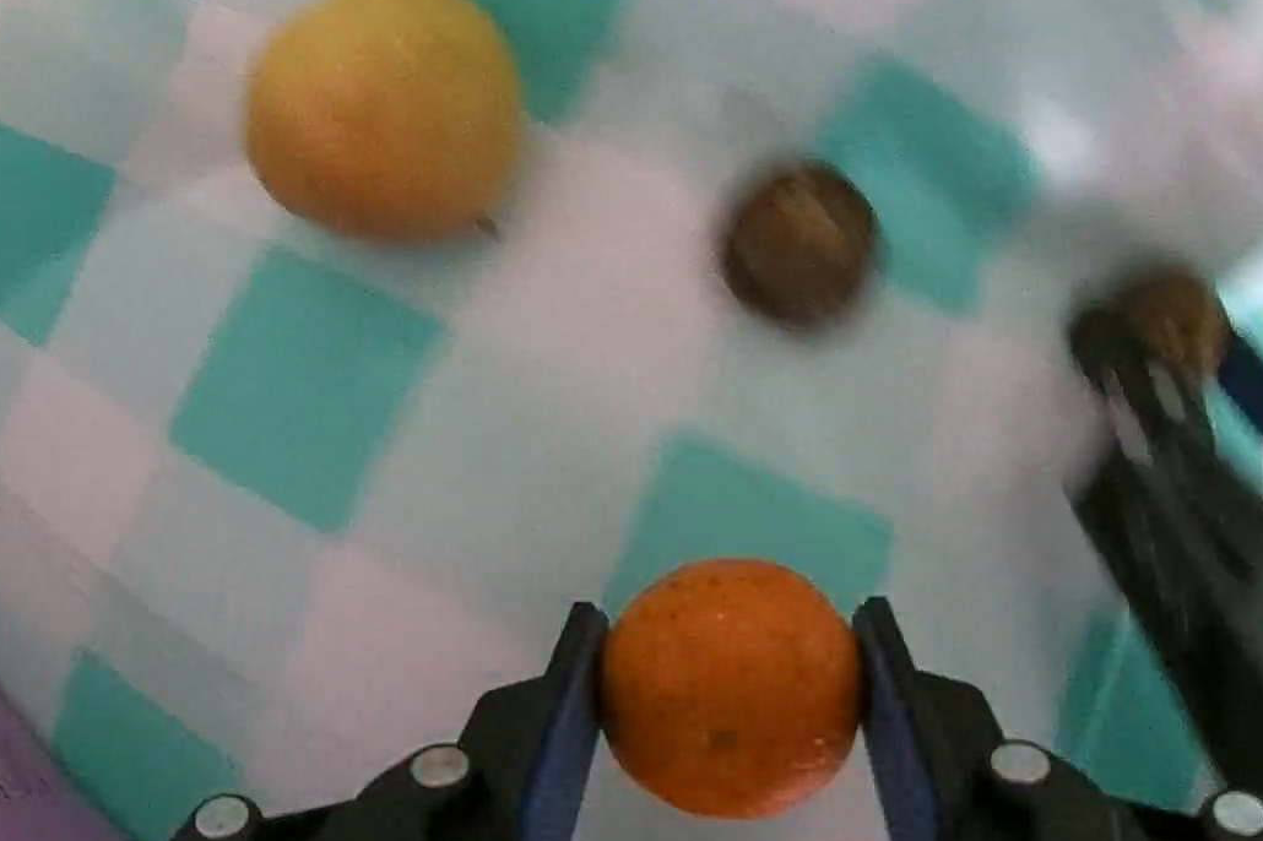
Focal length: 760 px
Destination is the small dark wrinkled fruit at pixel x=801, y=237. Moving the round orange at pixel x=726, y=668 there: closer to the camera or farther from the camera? farther
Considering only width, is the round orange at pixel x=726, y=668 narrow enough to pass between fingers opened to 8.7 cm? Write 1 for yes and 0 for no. 1
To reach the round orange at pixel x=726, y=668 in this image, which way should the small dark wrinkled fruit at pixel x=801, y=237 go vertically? down
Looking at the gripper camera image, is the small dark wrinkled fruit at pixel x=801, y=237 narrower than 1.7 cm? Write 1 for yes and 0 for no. 0
